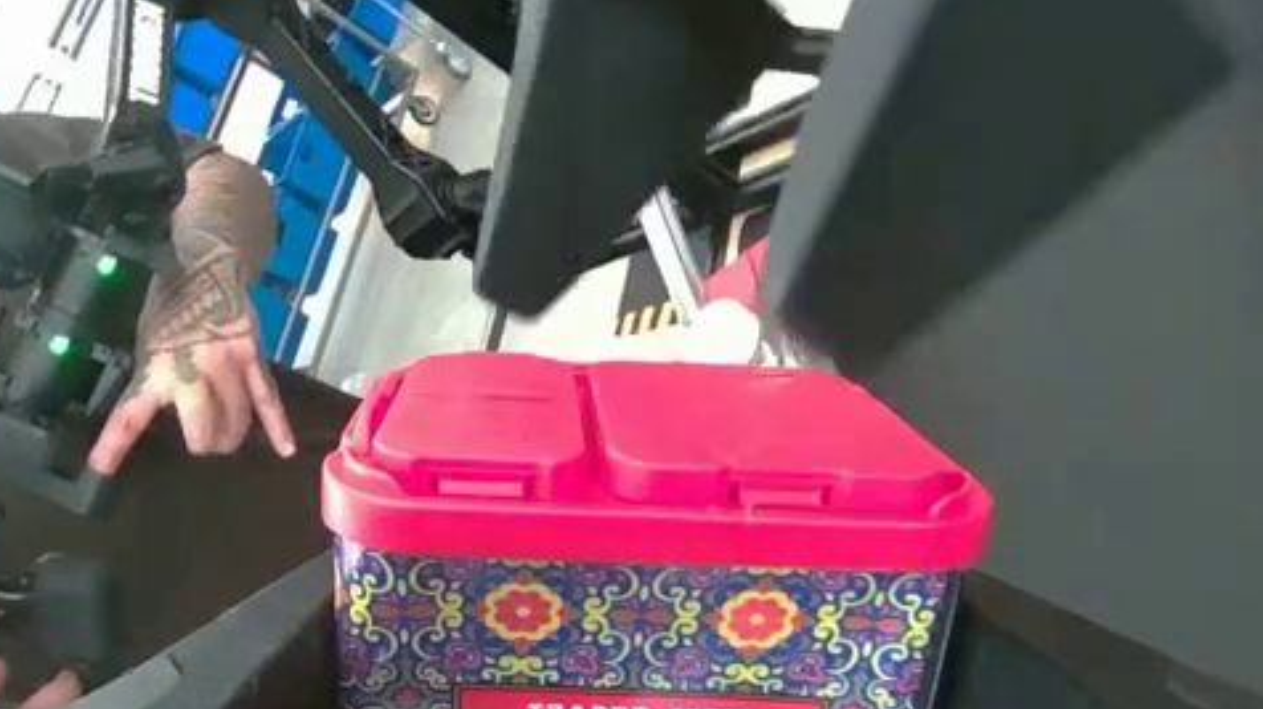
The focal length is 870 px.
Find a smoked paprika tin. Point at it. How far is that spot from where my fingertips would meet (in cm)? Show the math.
Where the fingertips would meet: pixel (647, 580), depth ≈ 10.9 cm
Smoked paprika tin: pixel (654, 657), depth ≈ 8.2 cm
Ahead = object depth - fingertip depth = 8.2 - 10.9 = -2.7 cm
Right of the fingertips ≈ -0.2 cm
Down from the fingertips ≈ 0.3 cm
Straight-line distance = sqrt(ahead^2 + right^2 + down^2) = sqrt((-2.7)^2 + (-0.2)^2 + 0.3^2) = 2.7 cm
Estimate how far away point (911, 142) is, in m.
0.062
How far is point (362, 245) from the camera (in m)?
3.666
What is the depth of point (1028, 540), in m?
0.416
